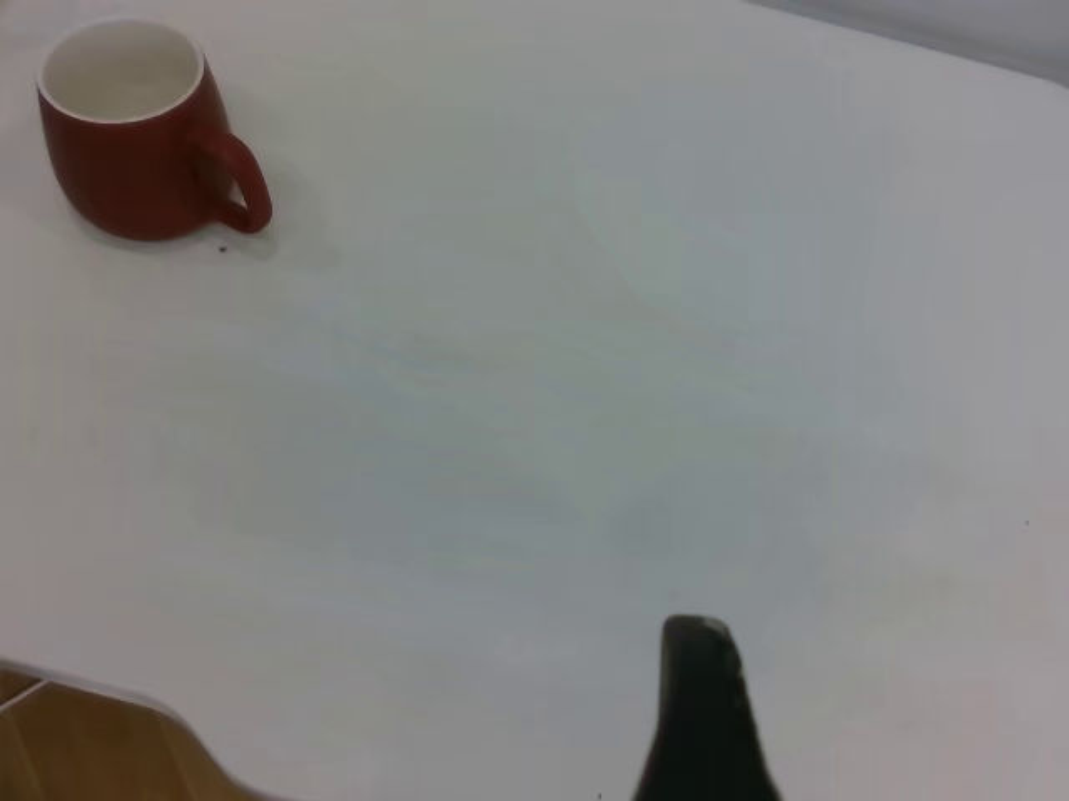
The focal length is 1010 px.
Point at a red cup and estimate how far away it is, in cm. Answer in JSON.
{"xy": [136, 159], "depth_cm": 51.2}
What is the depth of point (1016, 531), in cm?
52.4
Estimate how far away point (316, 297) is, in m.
0.560
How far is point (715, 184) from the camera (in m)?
0.630
